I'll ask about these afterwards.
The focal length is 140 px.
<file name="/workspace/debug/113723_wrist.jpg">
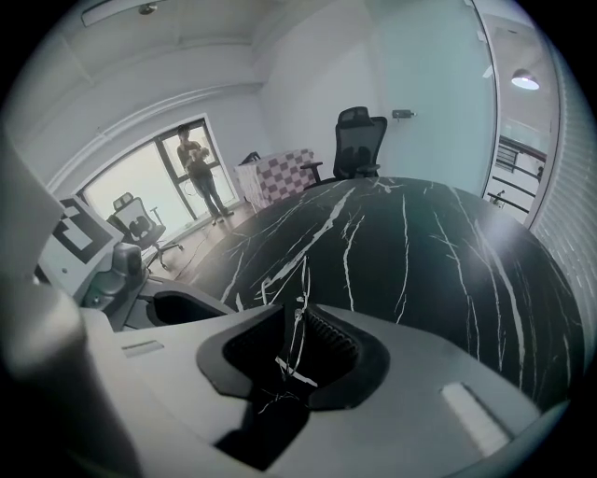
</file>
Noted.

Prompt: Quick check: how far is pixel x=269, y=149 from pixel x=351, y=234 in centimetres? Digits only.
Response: 310.3

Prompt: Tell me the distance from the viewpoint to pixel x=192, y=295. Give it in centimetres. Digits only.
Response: 12.1

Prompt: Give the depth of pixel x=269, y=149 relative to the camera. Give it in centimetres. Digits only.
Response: 264.9

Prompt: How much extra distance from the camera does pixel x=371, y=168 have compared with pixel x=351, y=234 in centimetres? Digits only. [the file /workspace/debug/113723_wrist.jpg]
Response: 55.9

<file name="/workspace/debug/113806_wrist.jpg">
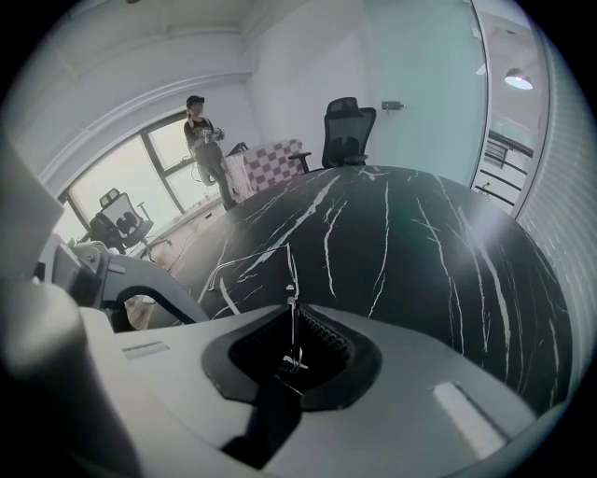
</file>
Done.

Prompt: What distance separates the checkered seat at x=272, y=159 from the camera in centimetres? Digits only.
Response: 117.8

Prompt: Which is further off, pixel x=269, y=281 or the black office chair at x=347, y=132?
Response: black office chair at x=347, y=132

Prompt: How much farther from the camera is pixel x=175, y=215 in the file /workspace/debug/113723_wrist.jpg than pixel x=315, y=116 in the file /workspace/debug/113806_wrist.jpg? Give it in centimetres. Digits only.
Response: 66.0

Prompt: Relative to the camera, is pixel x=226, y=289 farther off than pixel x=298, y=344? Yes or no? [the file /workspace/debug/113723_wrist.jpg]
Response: yes

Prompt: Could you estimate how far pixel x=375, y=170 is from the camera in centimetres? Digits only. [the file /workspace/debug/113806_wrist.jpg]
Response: 39.3

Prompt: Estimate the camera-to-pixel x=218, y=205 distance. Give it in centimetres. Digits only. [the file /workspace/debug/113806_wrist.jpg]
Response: 232.7

